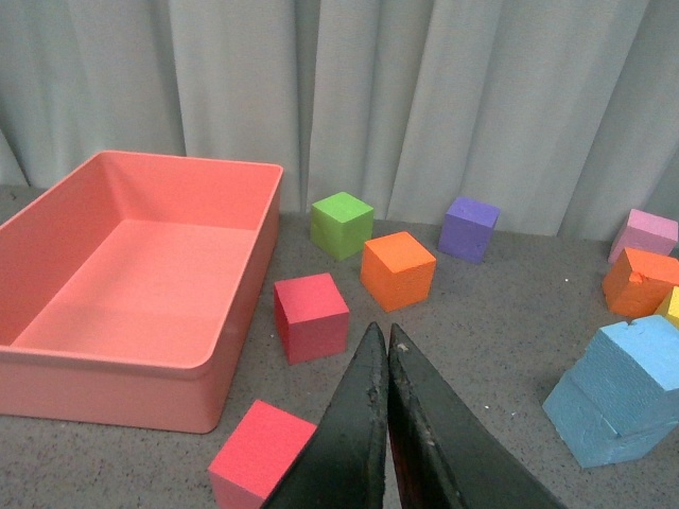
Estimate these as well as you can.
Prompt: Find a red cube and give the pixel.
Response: (262, 452)

